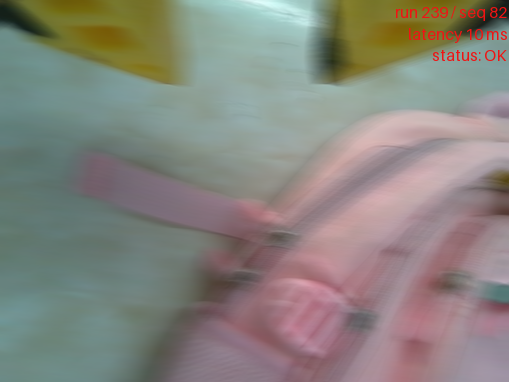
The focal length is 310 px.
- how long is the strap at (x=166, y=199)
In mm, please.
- 119 mm
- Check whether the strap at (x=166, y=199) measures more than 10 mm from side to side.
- yes
